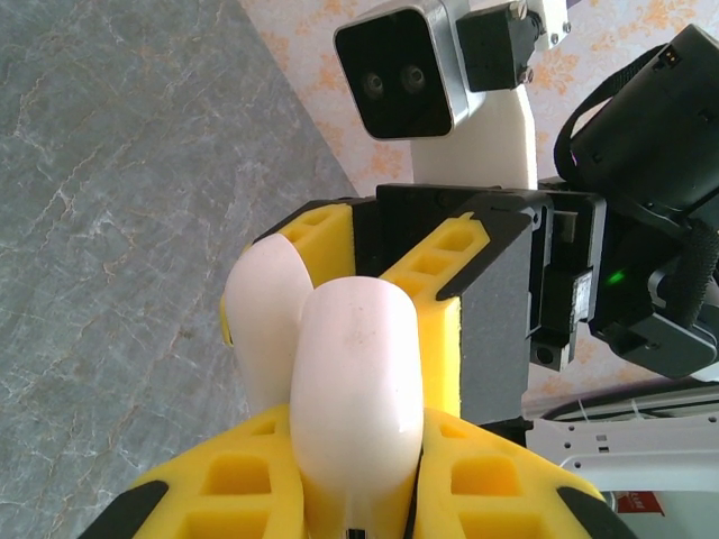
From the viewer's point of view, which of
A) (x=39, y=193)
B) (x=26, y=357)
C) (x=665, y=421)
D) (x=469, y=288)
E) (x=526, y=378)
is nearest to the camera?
(x=469, y=288)

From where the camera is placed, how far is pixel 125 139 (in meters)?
0.352

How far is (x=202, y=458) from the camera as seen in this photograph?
6.8 centimetres

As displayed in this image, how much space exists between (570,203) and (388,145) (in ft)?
1.744

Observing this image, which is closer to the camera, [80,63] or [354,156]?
[80,63]

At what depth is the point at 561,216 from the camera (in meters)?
0.143

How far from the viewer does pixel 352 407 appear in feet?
0.201

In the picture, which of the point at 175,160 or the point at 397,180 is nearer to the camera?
the point at 175,160

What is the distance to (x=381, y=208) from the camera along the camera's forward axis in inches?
6.91

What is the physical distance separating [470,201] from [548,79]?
0.495 metres

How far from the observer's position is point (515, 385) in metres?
0.125

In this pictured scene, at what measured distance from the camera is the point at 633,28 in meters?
0.486

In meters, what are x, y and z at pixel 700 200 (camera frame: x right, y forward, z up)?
(0.139, 0.175, 0.028)

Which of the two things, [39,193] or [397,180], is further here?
[397,180]

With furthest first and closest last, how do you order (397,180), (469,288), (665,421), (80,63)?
(397,180) > (665,421) > (80,63) > (469,288)

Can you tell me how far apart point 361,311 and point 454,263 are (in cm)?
4.6

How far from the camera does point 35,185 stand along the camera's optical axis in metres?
0.287

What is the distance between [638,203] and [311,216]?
5.25 inches

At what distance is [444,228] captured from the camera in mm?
125

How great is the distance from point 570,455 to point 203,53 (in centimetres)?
53.8

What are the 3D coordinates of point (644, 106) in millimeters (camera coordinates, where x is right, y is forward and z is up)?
(112, 169, 64)

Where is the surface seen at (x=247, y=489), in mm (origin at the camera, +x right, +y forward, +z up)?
(-17, 70, -35)

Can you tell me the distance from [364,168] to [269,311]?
620mm
